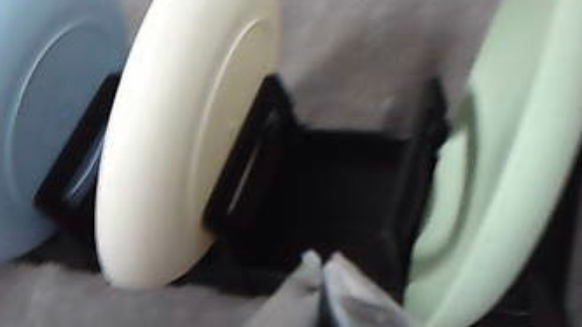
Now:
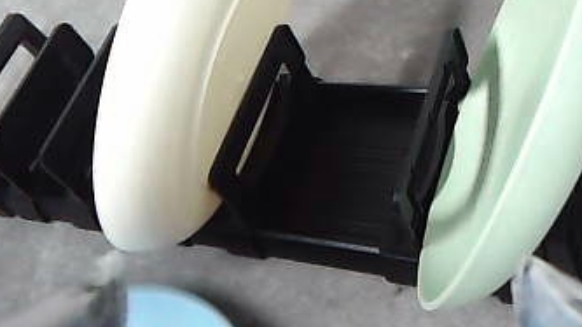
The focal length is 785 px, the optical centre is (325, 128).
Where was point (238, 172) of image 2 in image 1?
[230, 212]
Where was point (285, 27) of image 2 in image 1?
[274, 76]
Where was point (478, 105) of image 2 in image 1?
[457, 149]
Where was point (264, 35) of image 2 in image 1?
[255, 84]
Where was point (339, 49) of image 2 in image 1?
[325, 99]
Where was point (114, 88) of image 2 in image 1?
[117, 129]
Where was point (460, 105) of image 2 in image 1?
[440, 151]
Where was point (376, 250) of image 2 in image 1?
hidden
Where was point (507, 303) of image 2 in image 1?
out of view
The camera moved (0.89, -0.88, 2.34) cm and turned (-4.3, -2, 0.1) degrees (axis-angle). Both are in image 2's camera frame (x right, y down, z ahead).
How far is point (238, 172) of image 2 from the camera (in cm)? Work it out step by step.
Match in image 1: (230, 212)
Lens distortion: small
With the camera's turn undone = (230, 212) rotated by (4.3, 2, -0.1) degrees = (258, 153)
Disparity in x = 258 - 238 = 20 px
Pixels from centre = 258 - 325 = -67 px
Depth = (focal length · move right - pixels from centre · move ahead) / disparity = (785 · 0.89 - (-67) · 2.34) / 20 = (698.65 - (-156.78)) / 20 = 855.43 / 20 = 42.8 cm
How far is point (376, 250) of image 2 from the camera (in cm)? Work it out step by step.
Match in image 1: hidden, so can't triangulate
Depth ≈ 39.6 cm
